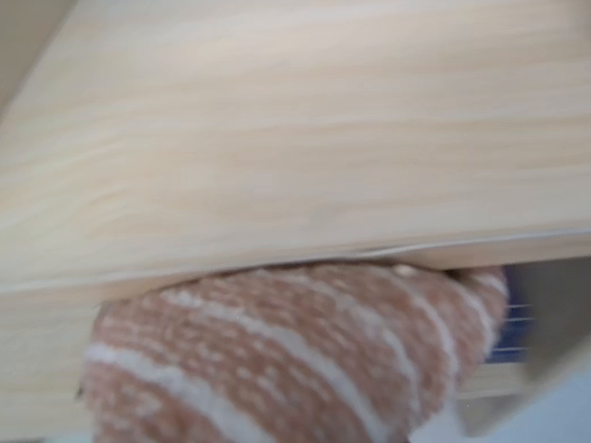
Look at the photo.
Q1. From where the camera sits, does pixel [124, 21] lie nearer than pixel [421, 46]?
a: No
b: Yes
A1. a

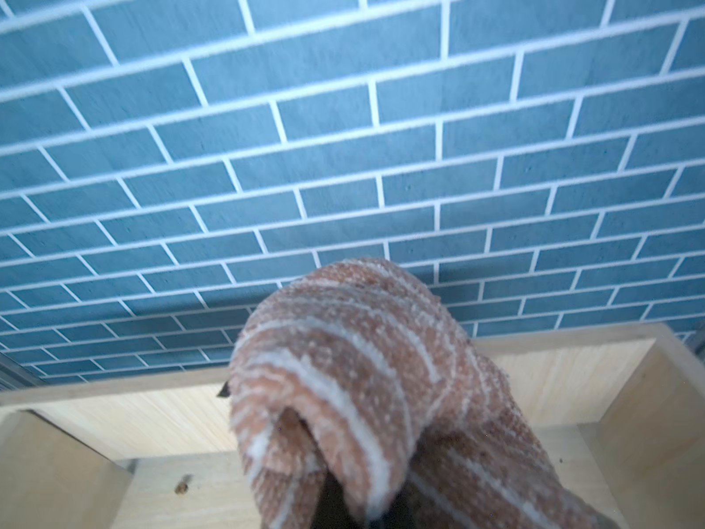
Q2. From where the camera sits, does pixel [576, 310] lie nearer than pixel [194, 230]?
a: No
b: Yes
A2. a

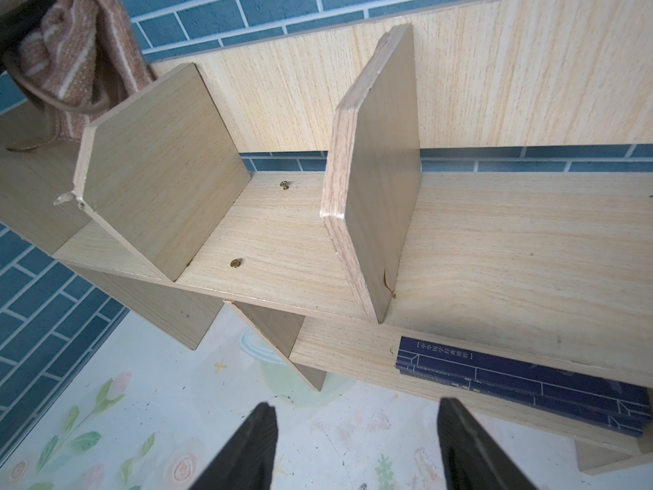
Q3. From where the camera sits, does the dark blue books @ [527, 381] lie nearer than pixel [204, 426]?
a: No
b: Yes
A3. b

